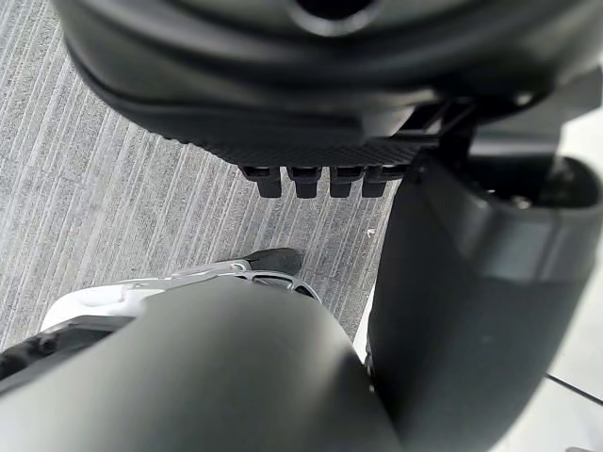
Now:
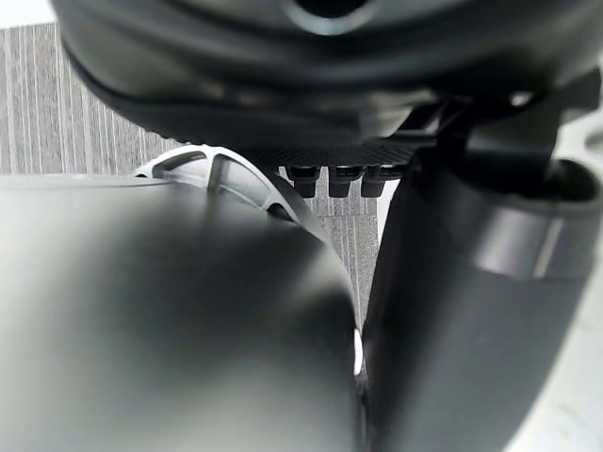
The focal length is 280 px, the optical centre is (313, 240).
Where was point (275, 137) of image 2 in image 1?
on the gripper
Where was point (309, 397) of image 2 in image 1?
out of view
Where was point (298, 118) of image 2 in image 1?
on the gripper
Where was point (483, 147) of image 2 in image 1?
moved
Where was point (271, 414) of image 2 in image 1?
out of view
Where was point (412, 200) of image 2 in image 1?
on the gripper
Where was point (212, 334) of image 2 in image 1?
out of view
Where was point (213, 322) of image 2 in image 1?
out of view
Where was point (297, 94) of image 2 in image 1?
on the gripper
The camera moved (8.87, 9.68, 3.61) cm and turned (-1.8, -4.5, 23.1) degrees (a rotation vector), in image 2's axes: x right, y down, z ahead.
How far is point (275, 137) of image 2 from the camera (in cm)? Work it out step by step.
In image 1: it moves with the camera, so can't triangulate
Depth by eye ≈ 6.5 cm
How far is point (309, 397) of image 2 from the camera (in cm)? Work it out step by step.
In image 1: out of view, so can't triangulate
Depth by eye ≈ 6.1 cm
